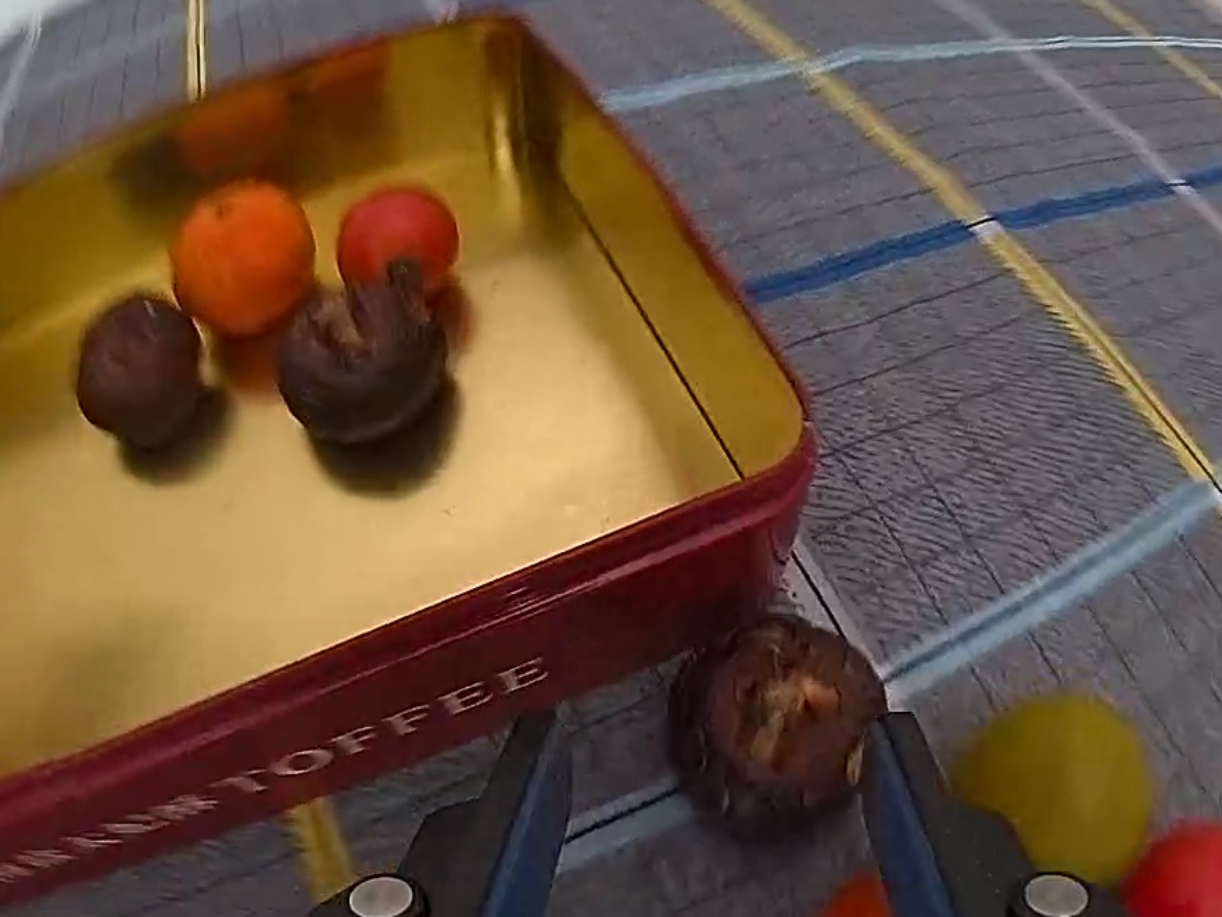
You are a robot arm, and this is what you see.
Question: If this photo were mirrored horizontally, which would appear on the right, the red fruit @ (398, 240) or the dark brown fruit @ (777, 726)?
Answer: the red fruit

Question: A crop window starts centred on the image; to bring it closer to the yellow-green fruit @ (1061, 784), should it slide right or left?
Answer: right

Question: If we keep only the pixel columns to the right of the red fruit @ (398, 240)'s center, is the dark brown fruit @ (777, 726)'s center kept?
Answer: yes

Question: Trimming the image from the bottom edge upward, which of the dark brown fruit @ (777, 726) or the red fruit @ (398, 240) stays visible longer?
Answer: the red fruit

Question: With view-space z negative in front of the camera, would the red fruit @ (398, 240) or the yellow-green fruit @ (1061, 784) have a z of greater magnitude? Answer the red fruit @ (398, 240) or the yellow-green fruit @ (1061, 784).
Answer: the red fruit

